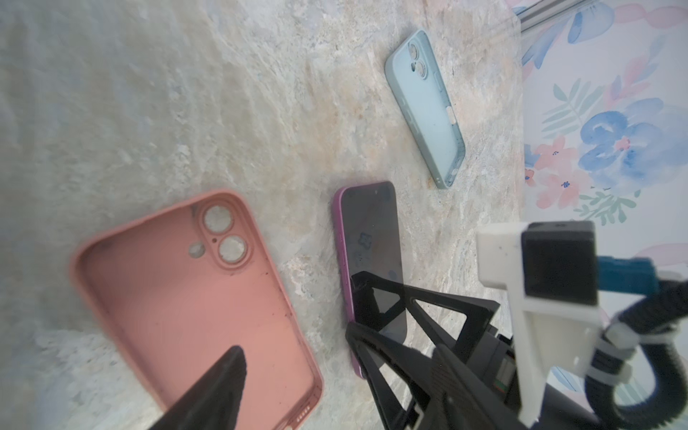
- depth order the pink phone case at (x=194, y=290) vs the light blue case at (x=424, y=108) - farther: the light blue case
- farther item, the surface at (x=296, y=117) vs the surface at (x=614, y=190): the surface at (x=614, y=190)
- distance the pink phone case at (x=194, y=290) to the light blue case at (x=424, y=108): 263 mm
- depth of the surface at (x=248, y=216): 141 mm
- the surface at (x=138, y=252) camera depth: 113 mm
